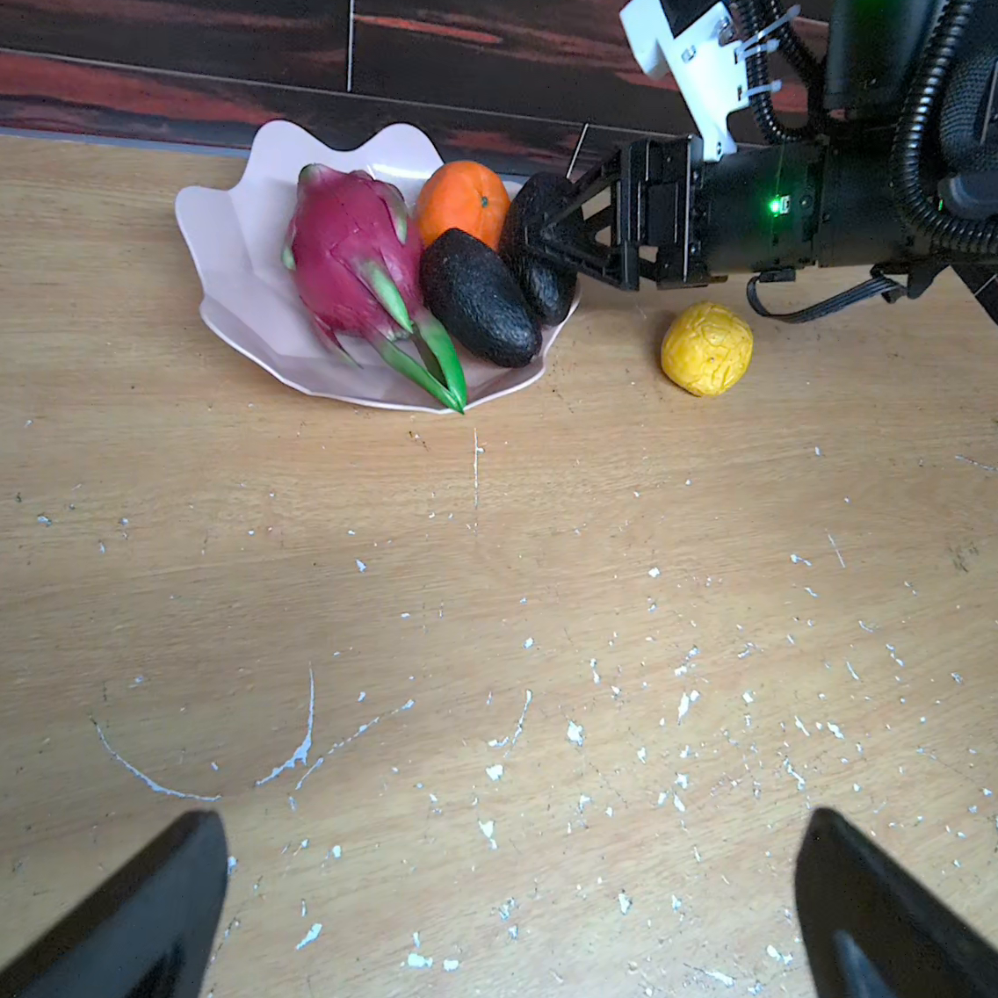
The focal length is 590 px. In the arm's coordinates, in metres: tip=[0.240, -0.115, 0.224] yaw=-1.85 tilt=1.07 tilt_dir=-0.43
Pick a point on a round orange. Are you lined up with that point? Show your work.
Round orange: at (463, 201)
Spot straight below the gripper: (367, 888)
Gap right in the image ≈ 0.011 m
Gap up in the image ≈ 0.338 m
Image right, in the arm's axes = (cos(yaw), sin(yaw)) = (cos(-1.85), sin(-1.85)) = (-0.276, -0.961)
Image up, in the arm's axes = (-sin(yaw), cos(yaw)) = (0.961, -0.276)
Move = gap right × image right + gap up × image up = 0.011 × (-0.276, -0.961) + 0.338 × (0.961, -0.276) = (0.322, -0.104) m
Target = tip + move = (0.240, -0.115) + (0.322, -0.104) = (0.562, -0.219) m
Length of the move = √(0.322² + (-0.104)²) = 0.338 m
Lined up (within 0.02 m)? 0.338 ≥ 0.02, so no
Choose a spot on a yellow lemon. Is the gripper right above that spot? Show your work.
Yellow lemon: at (709, 340)
Spot straight below the gripper: (367, 888)
Gap right in the image ≈ 0.209 m
Gap up in the image ≈ 0.324 m
Image right, in the arm's axes = (cos(yaw), sin(yaw)) = (cos(-1.85), sin(-1.85)) = (-0.276, -0.961)
Image up, in the arm's axes = (-sin(yaw), cos(yaw)) = (0.961, -0.276)
Move = gap right × image right + gap up × image up = 0.209 × (-0.276, -0.961) + 0.324 × (0.961, -0.276) = (0.254, -0.290) m
Target = tip + move = (0.240, -0.115) + (0.254, -0.290) = (0.494, -0.405) m
Length of the move = √(0.254² + (-0.290)²) = 0.386 m
Lined up (within 0.02 m)? 0.386 ≥ 0.02, so no
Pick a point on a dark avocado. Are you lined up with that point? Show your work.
Dark avocado: at (469, 289)
Spot straight below the gripper: (367, 888)
Gap right in the image ≈ 0.018 m
Gap up in the image ≈ 0.270 m
Image right, in the arm's axes = (cos(yaw), sin(yaw)) = (cos(-1.85), sin(-1.85)) = (-0.276, -0.961)
Image up, in the arm's axes = (-sin(yaw), cos(yaw)) = (0.961, -0.276)
Move = gap right × image right + gap up × image up = 0.018 × (-0.276, -0.961) + 0.270 × (0.961, -0.276) = (0.255, -0.092) m
Target = tip + move = (0.240, -0.115) + (0.255, -0.092) = (0.495, -0.207) m
Length of the move = √(0.255² + (-0.092)²) = 0.271 m
Lined up (within 0.02 m)? 0.271 ≥ 0.02, so no
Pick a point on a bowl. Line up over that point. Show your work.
Bowl: at (235, 220)
Spot straight below the gripper: (367, 888)
Gap right in the image ≈ -0.125 m
Gap up in the image ≈ 0.330 m
Image right, in the arm's axes = (cos(yaw), sin(yaw)) = (cos(-1.85), sin(-1.85)) = (-0.276, -0.961)
Image up, in the arm's axes = (-sin(yaw), cos(yaw)) = (0.961, -0.276)
Move = gap right × image right + gap up × image up = -0.125 × (-0.276, -0.961) + 0.330 × (0.961, -0.276) = (0.352, 0.029) m
Target = tip + move = (0.240, -0.115) + (0.352, 0.029) = (0.592, -0.086) m
Length of the move = √(0.352² + 0.029²) = 0.353 m
Lined up before the move (within 0.02 m)? 0.353 ≥ 0.02, so no
